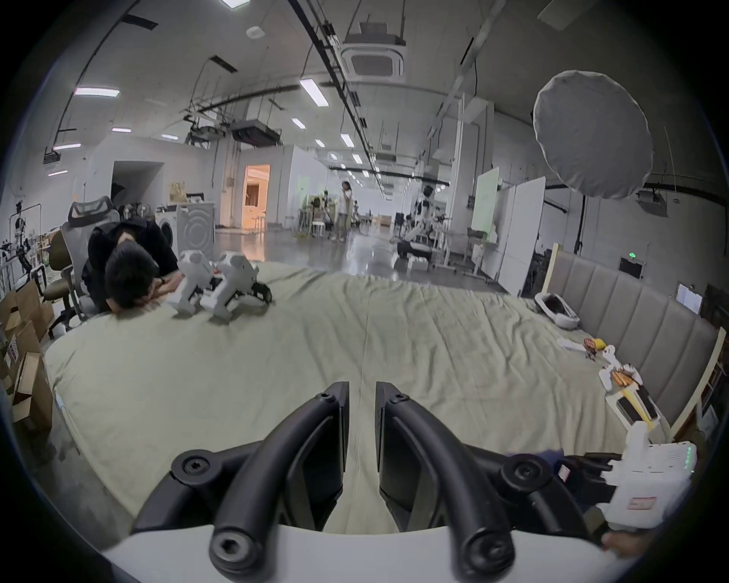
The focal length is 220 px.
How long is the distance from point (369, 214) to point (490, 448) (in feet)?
22.685

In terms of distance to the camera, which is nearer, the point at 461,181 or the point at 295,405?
the point at 295,405

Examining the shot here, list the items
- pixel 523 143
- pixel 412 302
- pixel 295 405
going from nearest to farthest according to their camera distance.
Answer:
1. pixel 295 405
2. pixel 412 302
3. pixel 523 143

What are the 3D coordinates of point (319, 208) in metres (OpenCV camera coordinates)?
(-1.346, -2.521, 6.058)

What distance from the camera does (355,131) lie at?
589.5cm

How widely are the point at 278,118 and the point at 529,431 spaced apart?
8.237 meters

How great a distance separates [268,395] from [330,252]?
13.190 feet

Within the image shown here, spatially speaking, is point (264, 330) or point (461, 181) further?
point (461, 181)

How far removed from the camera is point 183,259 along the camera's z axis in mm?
492

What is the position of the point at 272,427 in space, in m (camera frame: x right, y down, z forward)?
(-0.133, 0.198, 0.257)

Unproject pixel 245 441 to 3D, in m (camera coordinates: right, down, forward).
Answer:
(-0.164, 0.207, 0.222)

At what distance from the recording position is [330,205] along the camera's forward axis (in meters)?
6.587

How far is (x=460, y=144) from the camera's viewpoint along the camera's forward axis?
469.6cm

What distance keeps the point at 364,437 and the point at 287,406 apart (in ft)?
0.428

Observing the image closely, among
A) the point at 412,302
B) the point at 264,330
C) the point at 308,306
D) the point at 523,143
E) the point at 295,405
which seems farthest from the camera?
the point at 523,143

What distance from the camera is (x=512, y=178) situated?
16.781 ft

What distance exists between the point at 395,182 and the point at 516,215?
4.727 m

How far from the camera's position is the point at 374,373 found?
16.11 inches

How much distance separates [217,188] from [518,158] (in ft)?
31.914

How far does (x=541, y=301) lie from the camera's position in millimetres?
862

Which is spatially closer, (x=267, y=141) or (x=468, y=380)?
(x=468, y=380)

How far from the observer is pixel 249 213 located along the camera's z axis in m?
6.386

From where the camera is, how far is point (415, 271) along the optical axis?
137.16 inches
